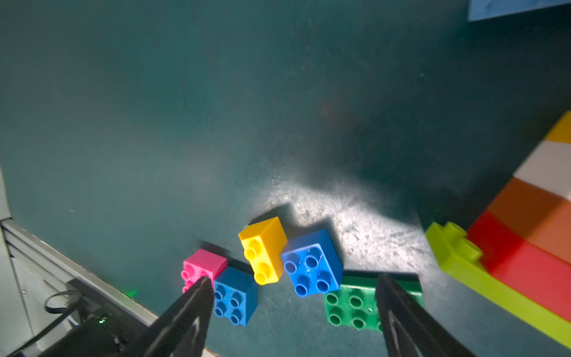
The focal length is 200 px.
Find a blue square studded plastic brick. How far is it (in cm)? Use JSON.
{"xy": [310, 258], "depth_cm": 13.1}
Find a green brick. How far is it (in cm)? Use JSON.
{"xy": [351, 309], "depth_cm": 14.0}
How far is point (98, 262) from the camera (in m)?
0.276
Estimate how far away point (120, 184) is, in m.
0.222
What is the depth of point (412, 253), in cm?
12.7
